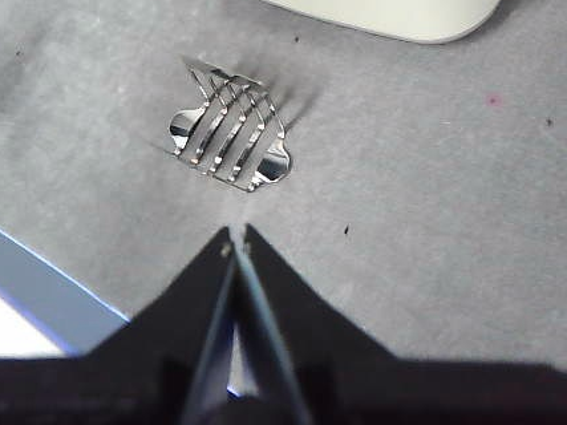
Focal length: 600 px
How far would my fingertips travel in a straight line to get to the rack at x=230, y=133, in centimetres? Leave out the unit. 36
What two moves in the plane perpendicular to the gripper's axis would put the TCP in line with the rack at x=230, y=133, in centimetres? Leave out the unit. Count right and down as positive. [-1, 11]
